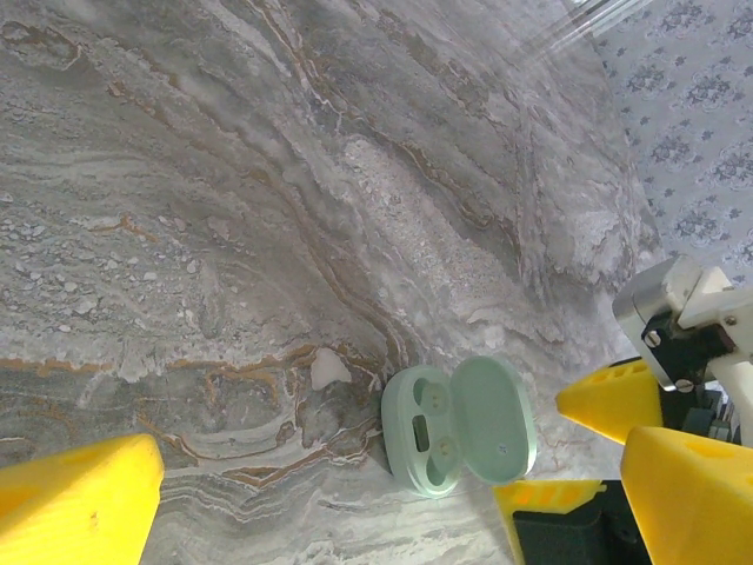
Question: if the hand moves 40 mm straight ahead, does it still fall short of the lid at (x=495, y=430)
Return a boolean.
Answer: true

Question: What's the approach distance from the fingertips to the mint charging case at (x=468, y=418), in mm?
Answer: about 102 mm

Question: Is the arm lined up on the mint charging case, give or take 50 mm? Return a boolean.
Answer: false

Question: Is the gripper to the left of the lid at (x=495, y=430) in the image? Return a boolean.
Answer: true

